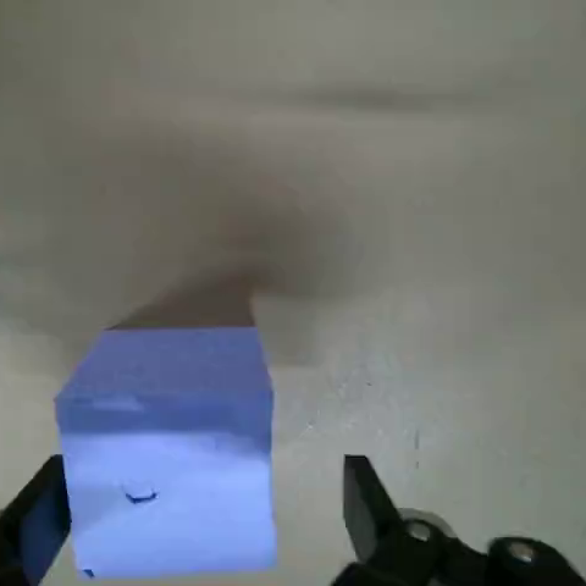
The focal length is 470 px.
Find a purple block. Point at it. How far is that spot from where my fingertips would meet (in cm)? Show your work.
Where the fingertips would meet: at (213, 460), depth ~ 15.6 cm
Purple block: at (171, 452), depth ~ 12.4 cm
Forward = object depth - fingertip depth = 12.4 - 15.6 = -3.2 cm
Right of the fingertips ~ -0.9 cm
Down from the fingertips ~ -1.3 cm
Total distance = sqrt(forward**2 + right**2 + down**2) = sqrt((-3.2)**2 + (-0.9)**2 + (-1.3)**2) = 3.6 cm
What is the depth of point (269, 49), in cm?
16.1
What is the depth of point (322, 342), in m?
0.188
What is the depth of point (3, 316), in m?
0.180
